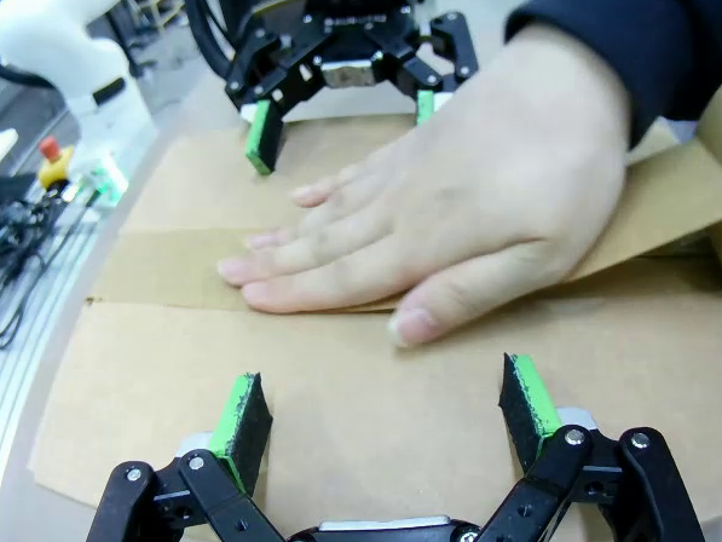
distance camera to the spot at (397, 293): 17.0 centimetres
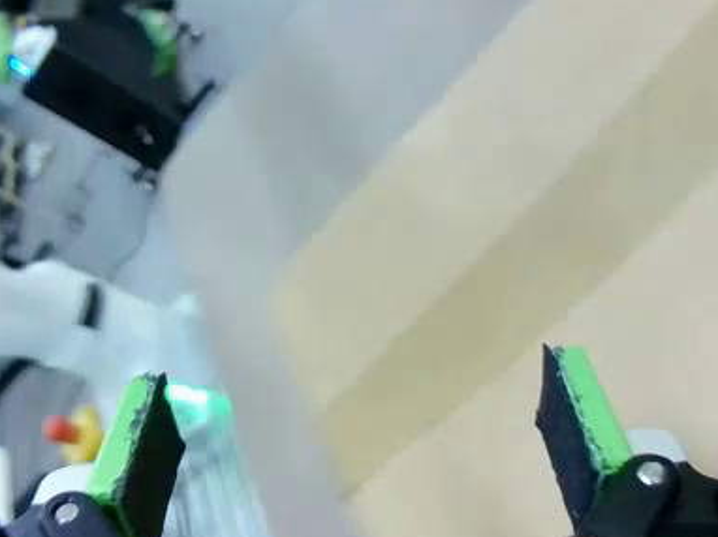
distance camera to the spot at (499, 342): 28.3 centimetres
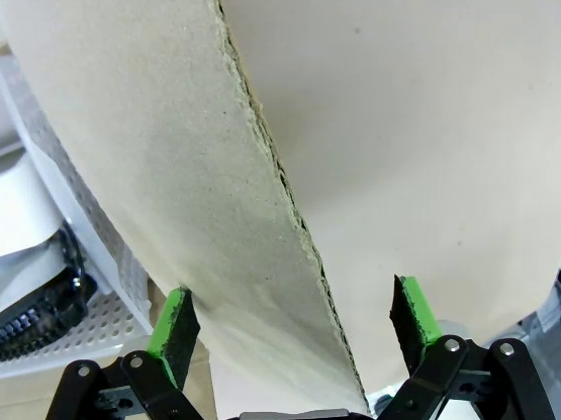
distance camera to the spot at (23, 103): 19.6 centimetres
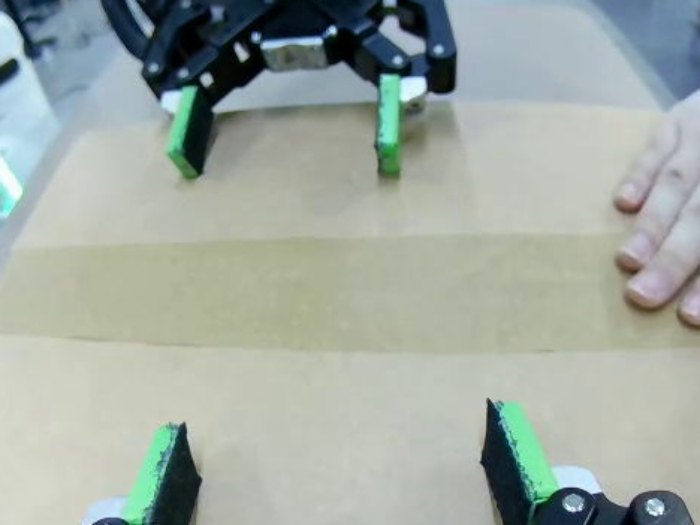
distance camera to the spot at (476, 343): 17.2 centimetres
